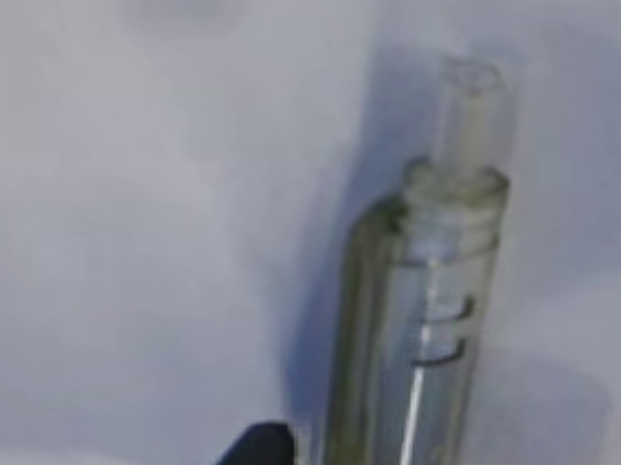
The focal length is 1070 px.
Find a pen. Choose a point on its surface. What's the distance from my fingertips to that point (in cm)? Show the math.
Where the fingertips would meet: pixel (456, 450), depth ≈ 12.1 cm
Pen: pixel (420, 257), depth ≈ 10.8 cm
Ahead = object depth - fingertip depth = 10.8 - 12.1 = -1.3 cm
Right of the fingertips ≈ -0.4 cm
Down from the fingertips ≈ -2.2 cm
Distance = √(ahead² + right² + down²) = √((-1.3)² + (-0.4)² + (-2.2)²) = 2.6 cm
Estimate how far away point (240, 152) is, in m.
0.112
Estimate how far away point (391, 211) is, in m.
0.109
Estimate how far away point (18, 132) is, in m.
0.113
